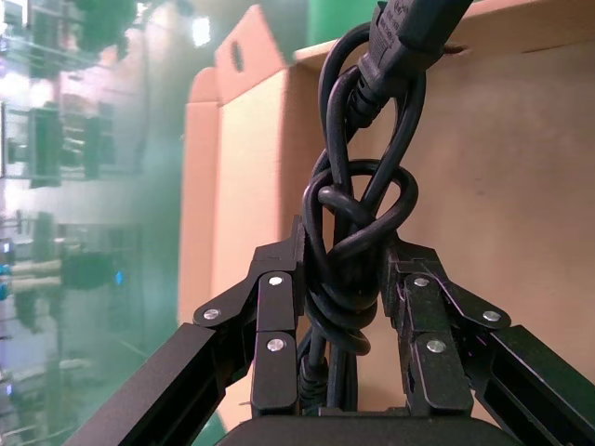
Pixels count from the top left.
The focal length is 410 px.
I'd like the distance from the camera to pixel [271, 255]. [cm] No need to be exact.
14 cm.
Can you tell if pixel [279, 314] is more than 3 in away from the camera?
Yep.
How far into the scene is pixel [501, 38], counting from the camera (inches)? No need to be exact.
8 in.
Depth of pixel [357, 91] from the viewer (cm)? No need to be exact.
14 cm.
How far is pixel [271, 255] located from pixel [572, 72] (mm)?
167 mm.
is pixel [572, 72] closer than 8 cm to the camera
Nope.
